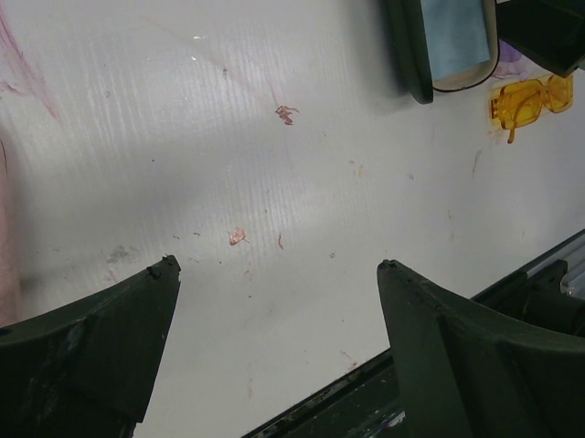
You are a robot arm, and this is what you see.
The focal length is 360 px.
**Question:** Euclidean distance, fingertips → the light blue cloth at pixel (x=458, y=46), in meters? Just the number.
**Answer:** 0.261

